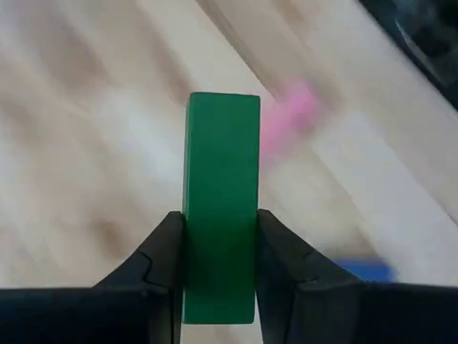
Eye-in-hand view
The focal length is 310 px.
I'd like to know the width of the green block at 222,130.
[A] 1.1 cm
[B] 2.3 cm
[B] 2.3 cm
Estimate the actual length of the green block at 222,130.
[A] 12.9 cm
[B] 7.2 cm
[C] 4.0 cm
[B] 7.2 cm
